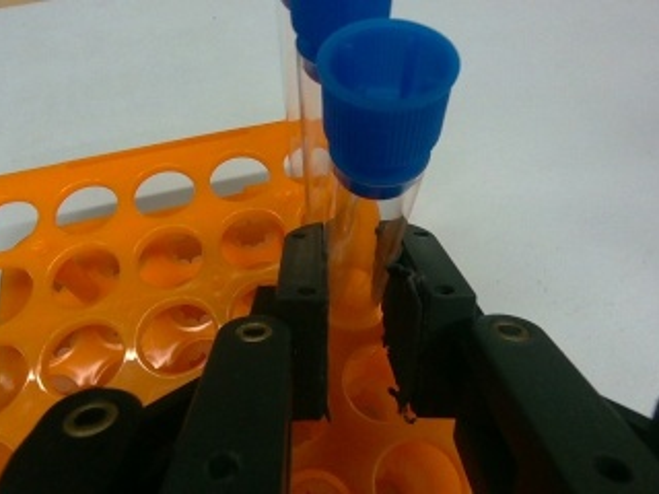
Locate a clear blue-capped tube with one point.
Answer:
(371, 155)

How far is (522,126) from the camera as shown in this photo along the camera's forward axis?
0.21m

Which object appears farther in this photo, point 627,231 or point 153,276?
point 627,231

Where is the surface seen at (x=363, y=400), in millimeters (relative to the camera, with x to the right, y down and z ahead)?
(7, 31, 89)

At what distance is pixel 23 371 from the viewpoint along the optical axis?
105 mm

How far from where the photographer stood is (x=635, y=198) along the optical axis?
0.622 ft

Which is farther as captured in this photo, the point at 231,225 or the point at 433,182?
the point at 433,182

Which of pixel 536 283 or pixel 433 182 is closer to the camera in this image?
pixel 536 283

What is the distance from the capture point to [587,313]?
16.4cm

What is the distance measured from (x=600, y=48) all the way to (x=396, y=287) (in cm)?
23.0

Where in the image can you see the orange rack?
(112, 270)

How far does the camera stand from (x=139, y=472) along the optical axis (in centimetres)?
5.5

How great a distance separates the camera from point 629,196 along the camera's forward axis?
0.19 m

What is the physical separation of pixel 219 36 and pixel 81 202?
0.12 m

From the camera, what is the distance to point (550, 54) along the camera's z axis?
0.24 meters

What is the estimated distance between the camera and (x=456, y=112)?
0.703 ft

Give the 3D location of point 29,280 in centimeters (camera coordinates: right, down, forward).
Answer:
(-8.4, 1.0, 12.2)

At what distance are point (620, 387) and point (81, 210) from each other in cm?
21.3

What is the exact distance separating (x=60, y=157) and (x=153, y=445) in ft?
0.60
